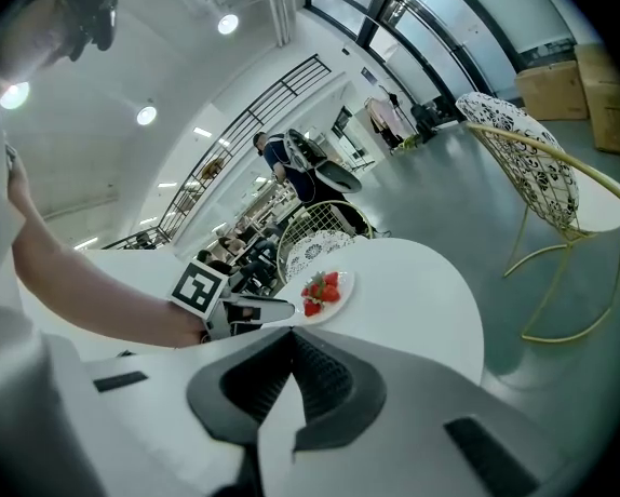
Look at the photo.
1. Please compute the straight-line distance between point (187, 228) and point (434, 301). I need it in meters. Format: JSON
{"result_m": 6.16}
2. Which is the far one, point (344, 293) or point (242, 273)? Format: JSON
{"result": "point (242, 273)"}
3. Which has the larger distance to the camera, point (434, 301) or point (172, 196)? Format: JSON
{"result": "point (172, 196)"}
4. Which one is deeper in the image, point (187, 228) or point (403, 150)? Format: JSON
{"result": "point (187, 228)"}
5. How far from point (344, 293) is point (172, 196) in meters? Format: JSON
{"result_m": 6.74}
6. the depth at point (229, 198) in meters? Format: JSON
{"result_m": 4.49}
